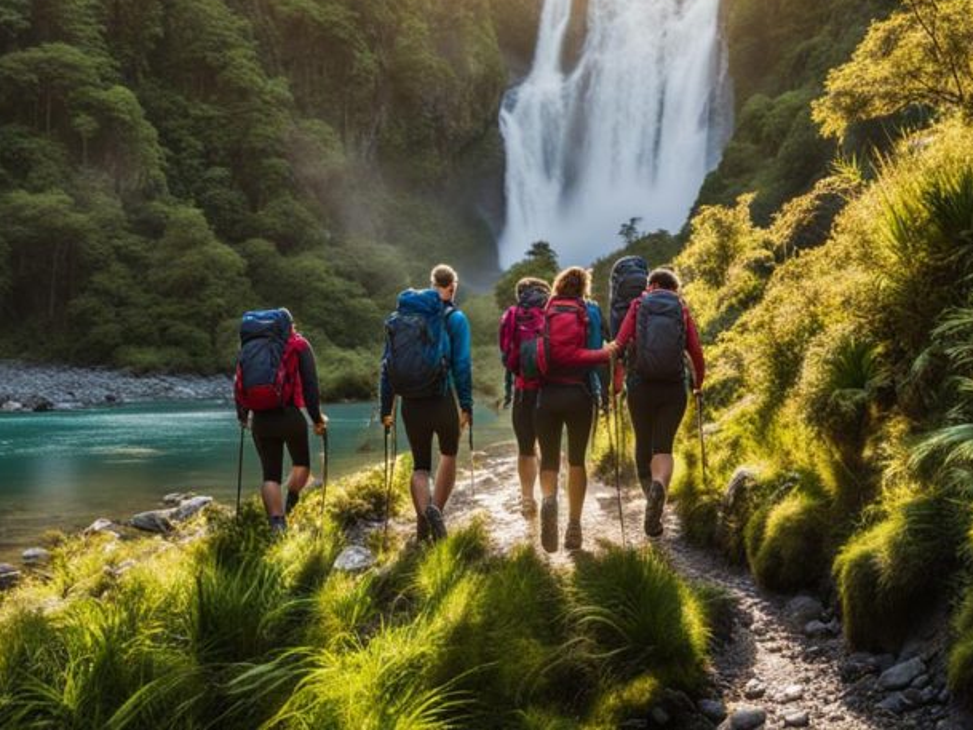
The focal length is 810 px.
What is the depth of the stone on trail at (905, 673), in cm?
421.1
